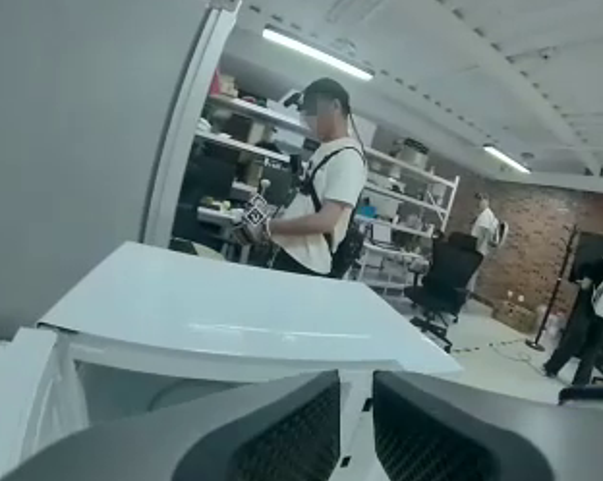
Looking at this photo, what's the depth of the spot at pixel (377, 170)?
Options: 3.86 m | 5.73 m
3.86 m
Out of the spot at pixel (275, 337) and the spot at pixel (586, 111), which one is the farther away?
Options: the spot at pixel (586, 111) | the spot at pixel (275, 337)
the spot at pixel (586, 111)
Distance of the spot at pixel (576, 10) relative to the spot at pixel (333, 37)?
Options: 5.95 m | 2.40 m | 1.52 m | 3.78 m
2.40 m
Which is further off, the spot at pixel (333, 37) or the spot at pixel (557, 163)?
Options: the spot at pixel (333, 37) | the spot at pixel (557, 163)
the spot at pixel (557, 163)
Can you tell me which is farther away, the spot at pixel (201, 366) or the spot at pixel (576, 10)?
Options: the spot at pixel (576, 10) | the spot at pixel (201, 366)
the spot at pixel (576, 10)
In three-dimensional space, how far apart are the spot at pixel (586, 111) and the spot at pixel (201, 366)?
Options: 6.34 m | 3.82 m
3.82 m
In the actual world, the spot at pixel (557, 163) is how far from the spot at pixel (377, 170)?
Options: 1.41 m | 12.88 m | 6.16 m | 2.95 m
2.95 m
